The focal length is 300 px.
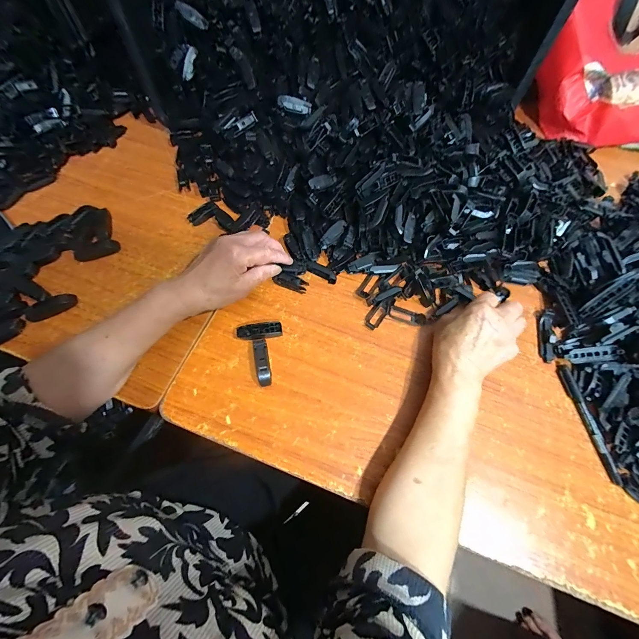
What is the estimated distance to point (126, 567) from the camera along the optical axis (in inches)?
8.95

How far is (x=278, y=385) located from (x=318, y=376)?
51 mm

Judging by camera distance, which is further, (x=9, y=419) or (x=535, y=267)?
(x=535, y=267)

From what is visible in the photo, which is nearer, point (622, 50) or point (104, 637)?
point (104, 637)

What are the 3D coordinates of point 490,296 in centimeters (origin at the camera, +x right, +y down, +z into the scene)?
(21.1, -2.8, 37.5)

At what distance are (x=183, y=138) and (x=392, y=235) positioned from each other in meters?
0.410

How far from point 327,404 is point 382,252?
0.230 m

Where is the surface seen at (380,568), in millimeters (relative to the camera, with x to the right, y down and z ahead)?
(51, 209, 254)

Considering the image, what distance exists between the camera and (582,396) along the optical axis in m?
0.377

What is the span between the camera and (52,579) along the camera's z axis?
194mm

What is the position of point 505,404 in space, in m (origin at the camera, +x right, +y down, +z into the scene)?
(0.231, 0.106, 0.377)

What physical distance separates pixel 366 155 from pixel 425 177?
8.9 centimetres

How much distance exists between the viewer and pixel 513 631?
2.418 feet

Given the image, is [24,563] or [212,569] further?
[212,569]

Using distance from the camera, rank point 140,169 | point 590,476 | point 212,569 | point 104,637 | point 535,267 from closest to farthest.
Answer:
point 104,637 < point 212,569 < point 590,476 < point 535,267 < point 140,169

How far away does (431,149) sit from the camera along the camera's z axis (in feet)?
1.491

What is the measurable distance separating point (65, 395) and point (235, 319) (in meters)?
0.192

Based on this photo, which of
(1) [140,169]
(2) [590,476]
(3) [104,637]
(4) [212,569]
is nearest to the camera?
(3) [104,637]

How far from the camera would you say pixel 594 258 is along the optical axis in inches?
17.01

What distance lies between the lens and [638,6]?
1.831 feet

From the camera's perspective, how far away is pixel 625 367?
1.226 feet

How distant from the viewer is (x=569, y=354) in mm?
395

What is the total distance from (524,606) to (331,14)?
1.304 meters
